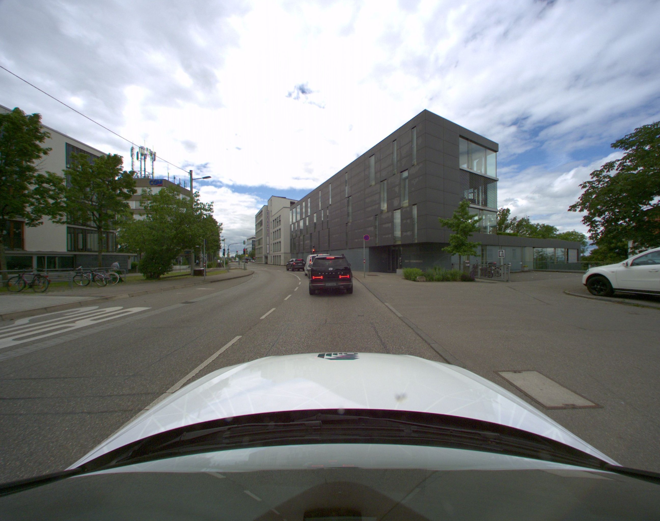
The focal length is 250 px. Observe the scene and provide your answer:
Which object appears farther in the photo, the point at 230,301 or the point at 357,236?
the point at 357,236

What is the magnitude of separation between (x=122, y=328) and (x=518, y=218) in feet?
301

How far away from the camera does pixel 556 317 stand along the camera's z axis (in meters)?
5.91

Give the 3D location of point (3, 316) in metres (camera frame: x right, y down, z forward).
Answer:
(-8.79, 1.50, 6.56)

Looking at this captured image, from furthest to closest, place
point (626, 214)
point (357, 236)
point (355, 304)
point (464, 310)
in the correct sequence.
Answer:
point (357, 236), point (626, 214), point (355, 304), point (464, 310)

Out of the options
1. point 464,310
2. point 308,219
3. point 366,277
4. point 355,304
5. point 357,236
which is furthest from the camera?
point 308,219

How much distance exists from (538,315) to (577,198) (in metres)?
9.00

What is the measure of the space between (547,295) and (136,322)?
44.9ft

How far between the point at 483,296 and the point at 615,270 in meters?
4.31

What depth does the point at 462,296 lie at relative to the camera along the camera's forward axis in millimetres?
9161

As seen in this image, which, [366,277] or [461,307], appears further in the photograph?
[366,277]

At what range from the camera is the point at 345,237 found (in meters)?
31.8

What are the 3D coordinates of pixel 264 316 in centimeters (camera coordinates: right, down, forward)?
(-190, 155, 669)

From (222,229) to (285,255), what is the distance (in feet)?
138

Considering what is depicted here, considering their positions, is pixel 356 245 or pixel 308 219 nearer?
pixel 356 245

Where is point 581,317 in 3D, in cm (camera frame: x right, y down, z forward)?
(586, 138, 587)

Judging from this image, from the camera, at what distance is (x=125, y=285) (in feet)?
45.5

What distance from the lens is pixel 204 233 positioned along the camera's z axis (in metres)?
18.0

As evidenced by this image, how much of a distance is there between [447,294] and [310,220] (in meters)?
35.8

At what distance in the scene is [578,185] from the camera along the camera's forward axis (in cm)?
1112

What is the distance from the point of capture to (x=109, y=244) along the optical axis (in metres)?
28.9

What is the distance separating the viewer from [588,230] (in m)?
12.3

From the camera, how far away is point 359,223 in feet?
94.2
